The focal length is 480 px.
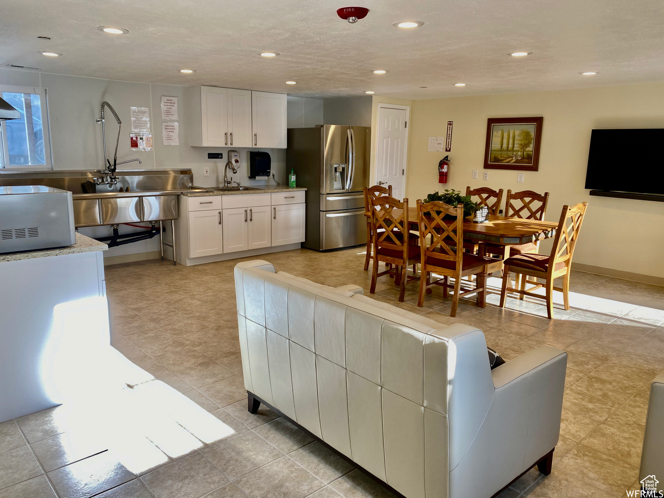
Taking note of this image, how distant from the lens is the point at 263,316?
2.25 meters

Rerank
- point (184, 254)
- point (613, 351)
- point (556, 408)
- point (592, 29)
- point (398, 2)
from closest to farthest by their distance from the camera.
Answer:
point (556, 408)
point (398, 2)
point (592, 29)
point (613, 351)
point (184, 254)

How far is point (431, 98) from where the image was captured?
23.1ft

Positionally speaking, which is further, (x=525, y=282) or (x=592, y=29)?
(x=525, y=282)

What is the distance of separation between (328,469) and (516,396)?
90cm

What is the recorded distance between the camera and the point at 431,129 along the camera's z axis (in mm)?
7180

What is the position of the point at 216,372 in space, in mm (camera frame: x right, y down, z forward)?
(-749, 795, 3121)

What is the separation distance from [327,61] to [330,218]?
2.84m

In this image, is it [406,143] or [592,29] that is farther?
[406,143]

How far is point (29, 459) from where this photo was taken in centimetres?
220

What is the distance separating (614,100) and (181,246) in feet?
17.2

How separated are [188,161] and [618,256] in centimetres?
532

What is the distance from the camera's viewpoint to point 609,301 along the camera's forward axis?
15.6 feet

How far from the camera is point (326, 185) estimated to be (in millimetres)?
6551

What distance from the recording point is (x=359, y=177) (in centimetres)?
686

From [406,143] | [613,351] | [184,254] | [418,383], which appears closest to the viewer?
[418,383]

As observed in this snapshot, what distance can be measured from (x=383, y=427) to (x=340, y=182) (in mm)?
5152

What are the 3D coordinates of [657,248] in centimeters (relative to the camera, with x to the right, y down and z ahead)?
(356, -1, 530)

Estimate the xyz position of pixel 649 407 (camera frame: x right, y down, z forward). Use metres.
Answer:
(1.07, 0.53, 1.63)

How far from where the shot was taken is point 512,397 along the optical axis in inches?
69.4

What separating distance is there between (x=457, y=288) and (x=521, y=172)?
9.29ft

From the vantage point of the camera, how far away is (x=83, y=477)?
2090 millimetres

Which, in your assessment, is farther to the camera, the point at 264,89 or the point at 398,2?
the point at 264,89
